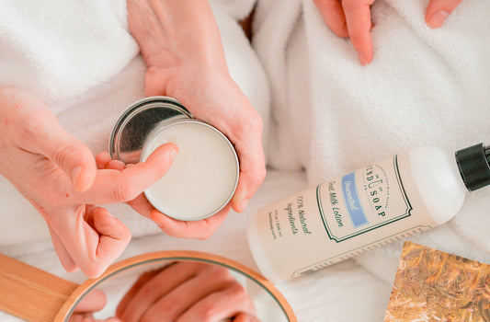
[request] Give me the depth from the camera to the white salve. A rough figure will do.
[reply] ~443 mm
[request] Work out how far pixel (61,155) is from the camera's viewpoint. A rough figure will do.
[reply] ~384 mm
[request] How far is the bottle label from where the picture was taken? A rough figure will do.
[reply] ~438 mm
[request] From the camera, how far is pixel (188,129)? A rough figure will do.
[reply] ~437 mm
